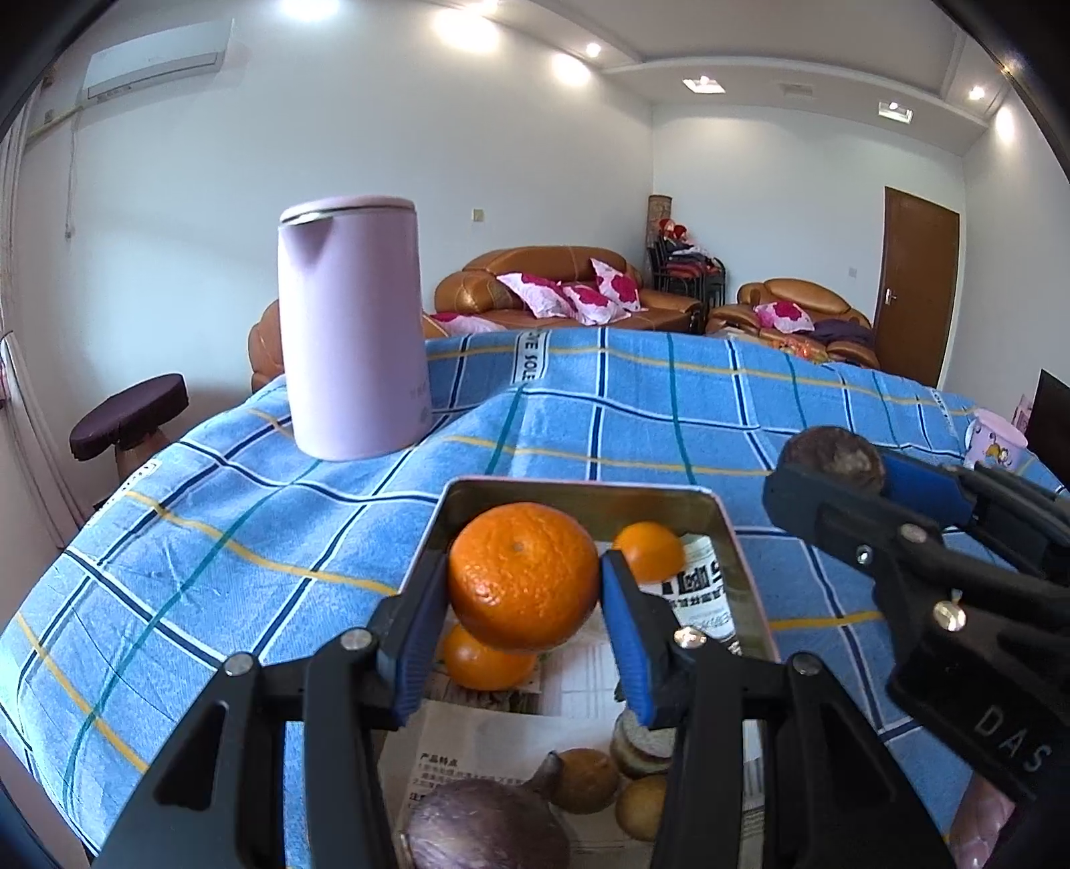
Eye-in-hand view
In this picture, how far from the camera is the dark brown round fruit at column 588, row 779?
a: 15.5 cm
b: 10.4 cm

b

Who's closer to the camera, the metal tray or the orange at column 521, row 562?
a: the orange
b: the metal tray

a

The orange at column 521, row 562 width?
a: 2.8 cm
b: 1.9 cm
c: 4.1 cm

c

